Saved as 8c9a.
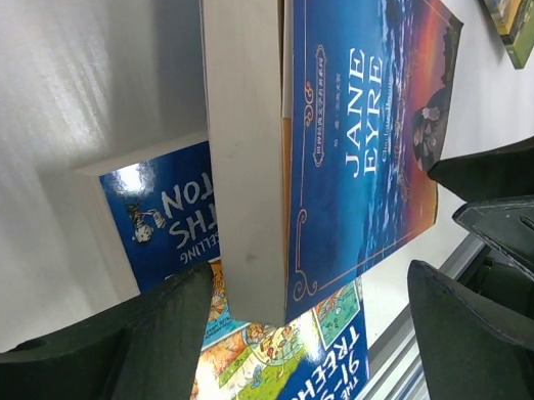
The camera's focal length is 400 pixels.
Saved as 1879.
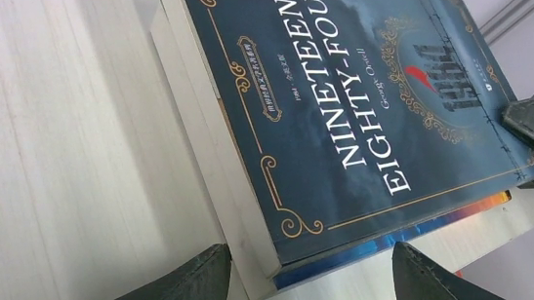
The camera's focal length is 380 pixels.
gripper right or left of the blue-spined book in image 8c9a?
left

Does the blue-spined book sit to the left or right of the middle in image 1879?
right

